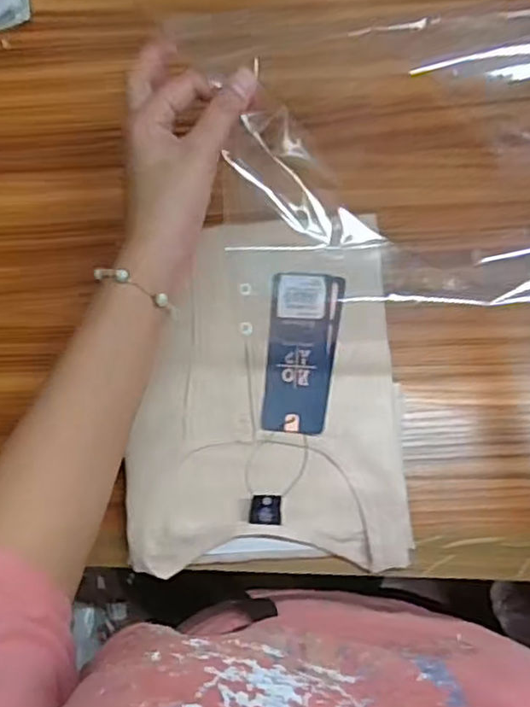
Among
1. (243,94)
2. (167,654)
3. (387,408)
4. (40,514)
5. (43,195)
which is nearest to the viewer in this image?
(167,654)

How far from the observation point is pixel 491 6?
23.97 inches

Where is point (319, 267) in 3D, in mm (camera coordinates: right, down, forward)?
(39, -63, 529)

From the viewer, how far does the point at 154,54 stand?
1.400ft

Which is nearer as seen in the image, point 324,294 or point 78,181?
point 324,294

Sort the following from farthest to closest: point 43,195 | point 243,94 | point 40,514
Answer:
point 43,195 > point 243,94 > point 40,514

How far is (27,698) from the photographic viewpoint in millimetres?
270

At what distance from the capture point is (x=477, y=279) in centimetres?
60.5

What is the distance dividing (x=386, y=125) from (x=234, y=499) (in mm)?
343

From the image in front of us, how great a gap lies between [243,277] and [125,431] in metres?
0.189

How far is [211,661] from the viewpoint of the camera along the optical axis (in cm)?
26.2

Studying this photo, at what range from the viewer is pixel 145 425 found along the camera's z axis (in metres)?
0.513

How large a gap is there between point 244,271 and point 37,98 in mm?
255

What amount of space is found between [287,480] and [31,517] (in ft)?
0.722

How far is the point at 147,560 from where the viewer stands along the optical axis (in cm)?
50.2

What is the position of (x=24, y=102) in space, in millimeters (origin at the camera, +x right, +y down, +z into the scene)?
(-213, -217, 600)

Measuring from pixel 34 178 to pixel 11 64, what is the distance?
107 mm

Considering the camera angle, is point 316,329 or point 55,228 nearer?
point 316,329

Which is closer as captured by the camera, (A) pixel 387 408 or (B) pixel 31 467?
(B) pixel 31 467

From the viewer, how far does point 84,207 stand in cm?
60.9

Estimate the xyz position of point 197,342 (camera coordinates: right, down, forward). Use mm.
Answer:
(-53, -7, 518)

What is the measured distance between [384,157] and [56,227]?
29.1 centimetres

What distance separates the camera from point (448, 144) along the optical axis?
59.6 cm
